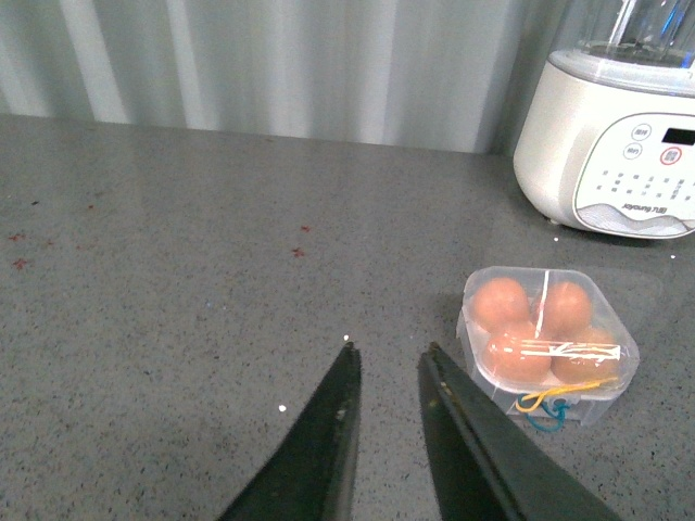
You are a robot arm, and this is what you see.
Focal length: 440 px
Does the egg at (501, 301) come before or after the image centre in a left-to-right scan?

after

If you stood in front of the camera, facing it, which way, right or left, would you turn your head to look straight at the box at (541, 333)?

left

Which side of the image has the box at (541, 333) in it, left or right?

right

Is it a mistake to think the egg at (501, 301) is larger in real life than the box at (541, 333)?

yes

Would someone be mistaken to describe the egg at (501, 301) as bigger than the box at (541, 333)?

yes

